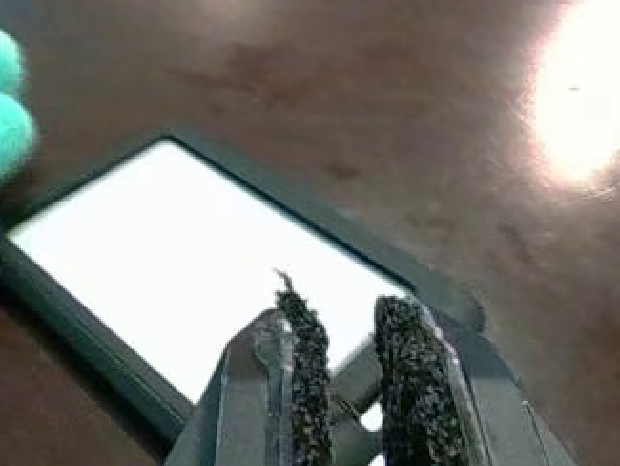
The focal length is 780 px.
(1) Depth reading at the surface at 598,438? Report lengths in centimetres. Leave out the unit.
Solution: 13.5
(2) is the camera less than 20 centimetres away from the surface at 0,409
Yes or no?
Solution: Yes
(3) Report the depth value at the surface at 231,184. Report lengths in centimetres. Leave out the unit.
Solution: 17.4
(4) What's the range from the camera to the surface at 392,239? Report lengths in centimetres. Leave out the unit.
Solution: 16.9
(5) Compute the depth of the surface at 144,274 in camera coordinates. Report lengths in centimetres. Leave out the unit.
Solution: 15.4
